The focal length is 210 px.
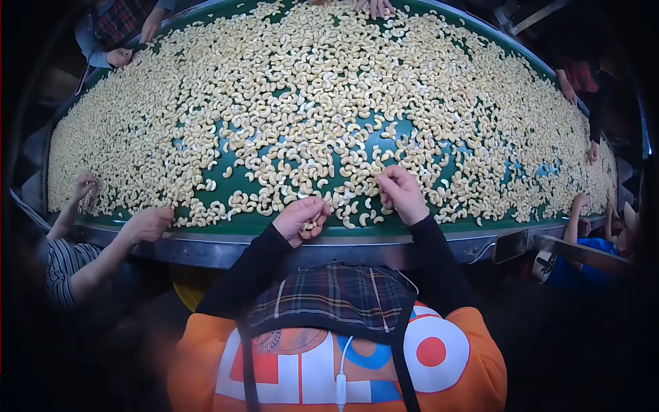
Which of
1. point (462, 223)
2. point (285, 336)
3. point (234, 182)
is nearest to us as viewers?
point (285, 336)

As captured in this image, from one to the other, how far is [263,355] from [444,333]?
0.605 ft

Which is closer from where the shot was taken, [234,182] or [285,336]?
[285,336]

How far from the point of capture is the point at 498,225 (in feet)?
1.46

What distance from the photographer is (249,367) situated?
0.14 m

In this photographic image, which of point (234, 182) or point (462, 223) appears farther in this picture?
point (462, 223)

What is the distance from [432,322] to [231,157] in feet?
1.48

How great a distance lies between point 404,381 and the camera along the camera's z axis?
0.14 meters

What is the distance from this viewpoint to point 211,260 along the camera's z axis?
1.299 feet

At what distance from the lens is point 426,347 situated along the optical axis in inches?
6.62

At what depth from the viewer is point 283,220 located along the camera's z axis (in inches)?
13.46

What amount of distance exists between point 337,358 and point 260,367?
0.07 meters

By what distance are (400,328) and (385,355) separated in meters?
0.03

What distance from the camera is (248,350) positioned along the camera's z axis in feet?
0.52

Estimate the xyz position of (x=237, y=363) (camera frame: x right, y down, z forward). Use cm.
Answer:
(-9.1, 14.5, 14.4)

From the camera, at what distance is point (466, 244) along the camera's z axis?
421 millimetres

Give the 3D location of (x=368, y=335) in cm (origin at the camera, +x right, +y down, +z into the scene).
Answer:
(3.5, 12.8, 18.6)

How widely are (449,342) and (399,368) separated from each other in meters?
0.06

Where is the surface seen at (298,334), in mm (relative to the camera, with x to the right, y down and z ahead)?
(-34, 120, 175)

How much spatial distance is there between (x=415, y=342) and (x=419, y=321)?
25 mm

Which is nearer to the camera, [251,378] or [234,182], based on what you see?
[251,378]

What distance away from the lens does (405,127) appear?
41.5cm

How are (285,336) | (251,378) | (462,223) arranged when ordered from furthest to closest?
(462,223), (285,336), (251,378)
